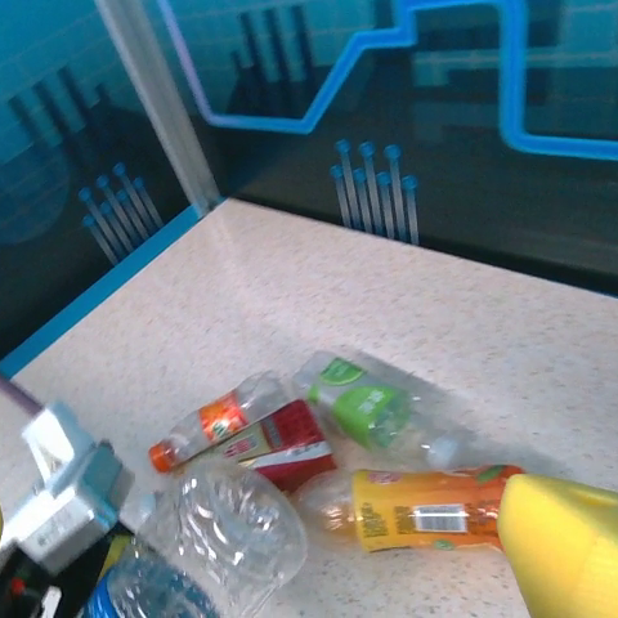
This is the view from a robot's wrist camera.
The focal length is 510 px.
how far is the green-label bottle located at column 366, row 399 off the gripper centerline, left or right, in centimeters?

From here, 11 centimeters right.

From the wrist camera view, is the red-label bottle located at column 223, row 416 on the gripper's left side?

yes

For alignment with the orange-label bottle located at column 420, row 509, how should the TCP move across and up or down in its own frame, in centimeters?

Go 13 centimeters right and 22 centimeters down.

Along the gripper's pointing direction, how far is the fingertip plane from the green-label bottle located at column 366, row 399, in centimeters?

I'd say 30 centimeters.

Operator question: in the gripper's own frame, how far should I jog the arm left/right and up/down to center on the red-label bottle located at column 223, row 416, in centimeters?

Move the gripper 2 centimeters left and 23 centimeters down.

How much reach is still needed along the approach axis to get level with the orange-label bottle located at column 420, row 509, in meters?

Roughly 0.20 meters ahead of the tips.

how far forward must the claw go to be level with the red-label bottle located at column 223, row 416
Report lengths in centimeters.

33 centimeters along the approach axis.

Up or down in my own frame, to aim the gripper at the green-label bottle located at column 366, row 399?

You'd move down.

